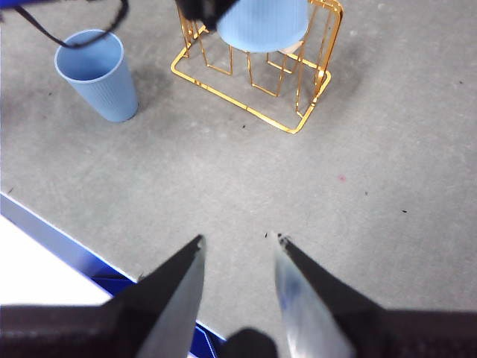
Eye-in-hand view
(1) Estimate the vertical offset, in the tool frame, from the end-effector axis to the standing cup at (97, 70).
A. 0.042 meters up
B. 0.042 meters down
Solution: A. 0.042 meters up
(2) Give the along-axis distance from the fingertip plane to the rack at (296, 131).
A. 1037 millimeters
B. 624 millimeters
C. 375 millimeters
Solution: C. 375 millimeters
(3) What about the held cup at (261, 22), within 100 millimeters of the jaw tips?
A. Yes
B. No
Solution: B. No
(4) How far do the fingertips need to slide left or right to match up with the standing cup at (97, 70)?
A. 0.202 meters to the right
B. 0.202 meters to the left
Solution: B. 0.202 meters to the left
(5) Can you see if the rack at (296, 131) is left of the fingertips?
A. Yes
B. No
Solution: B. No
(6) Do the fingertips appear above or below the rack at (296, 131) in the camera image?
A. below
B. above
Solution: A. below
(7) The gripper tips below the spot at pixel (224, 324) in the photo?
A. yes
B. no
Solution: B. no
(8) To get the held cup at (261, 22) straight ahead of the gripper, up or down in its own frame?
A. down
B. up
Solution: B. up
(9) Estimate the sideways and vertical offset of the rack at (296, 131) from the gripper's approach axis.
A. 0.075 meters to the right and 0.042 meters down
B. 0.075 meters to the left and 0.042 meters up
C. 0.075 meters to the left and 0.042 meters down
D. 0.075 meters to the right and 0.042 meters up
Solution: A. 0.075 meters to the right and 0.042 meters down
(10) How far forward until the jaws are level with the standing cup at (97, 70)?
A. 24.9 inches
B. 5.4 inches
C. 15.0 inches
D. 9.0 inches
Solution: C. 15.0 inches
